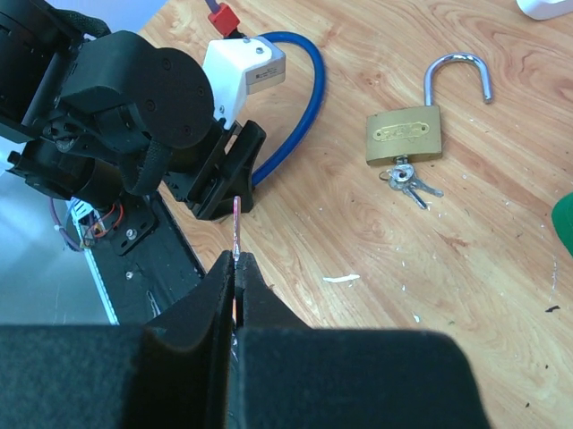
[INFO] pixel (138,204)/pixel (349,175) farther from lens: pixel (138,204)
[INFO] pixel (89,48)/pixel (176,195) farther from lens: pixel (176,195)
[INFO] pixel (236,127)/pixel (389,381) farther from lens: pixel (236,127)
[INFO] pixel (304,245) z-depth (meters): 0.38
